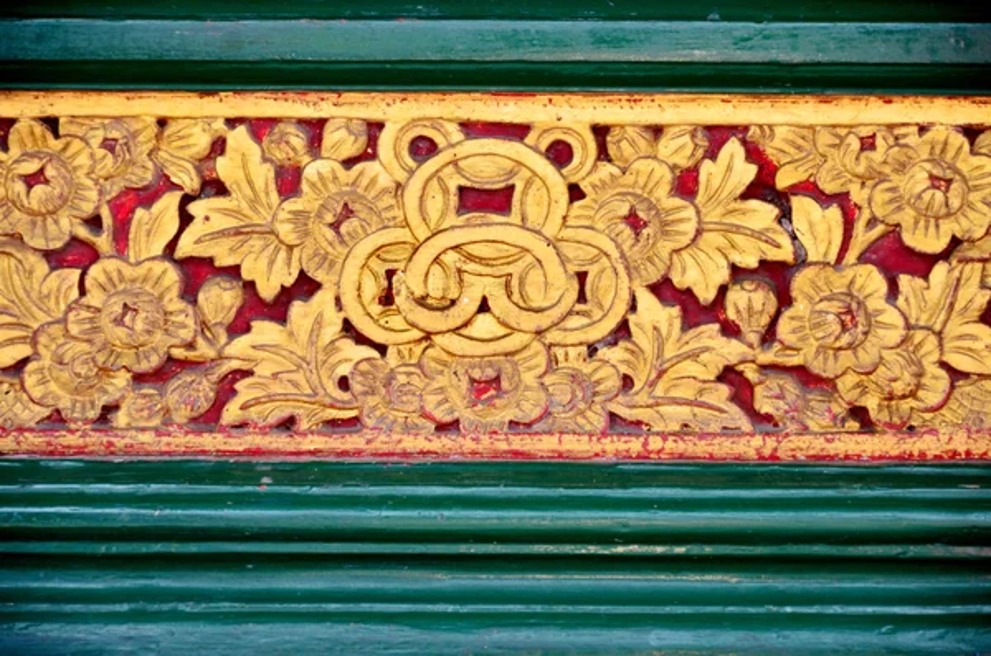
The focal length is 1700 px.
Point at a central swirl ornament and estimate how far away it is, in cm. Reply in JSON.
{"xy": [483, 261], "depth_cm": 94.7}
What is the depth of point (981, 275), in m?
0.958
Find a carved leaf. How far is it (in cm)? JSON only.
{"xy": [243, 220], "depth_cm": 95.2}
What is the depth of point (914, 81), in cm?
95.4
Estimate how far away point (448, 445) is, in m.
0.958
